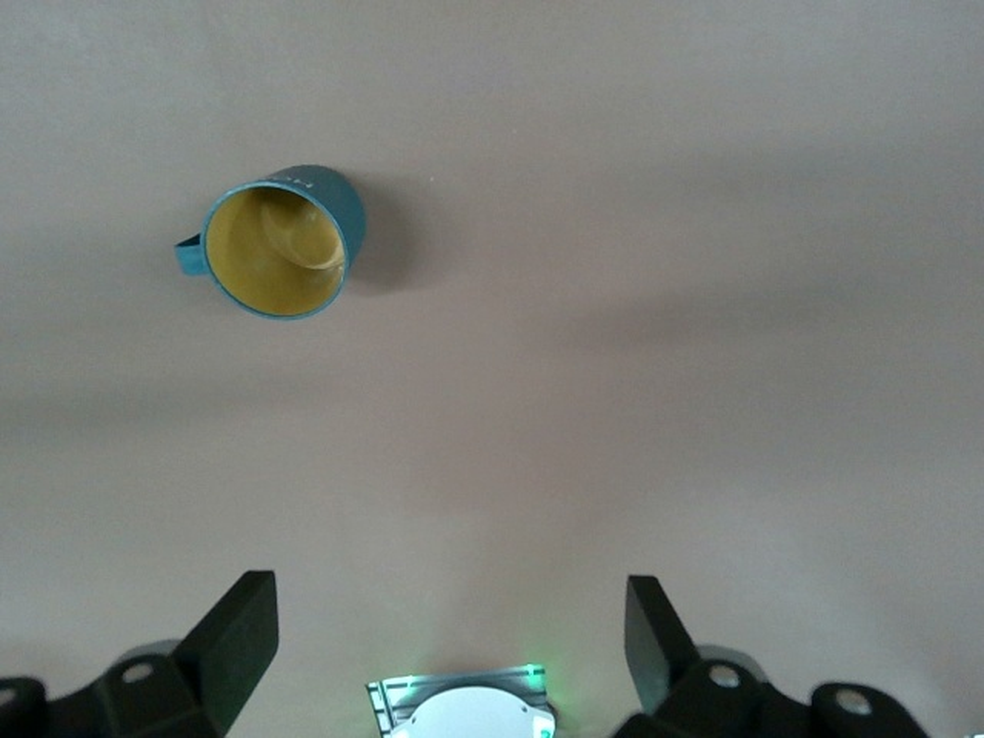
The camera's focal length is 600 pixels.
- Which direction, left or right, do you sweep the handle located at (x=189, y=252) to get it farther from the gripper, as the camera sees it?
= left
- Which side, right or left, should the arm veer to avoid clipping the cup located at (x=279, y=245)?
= right
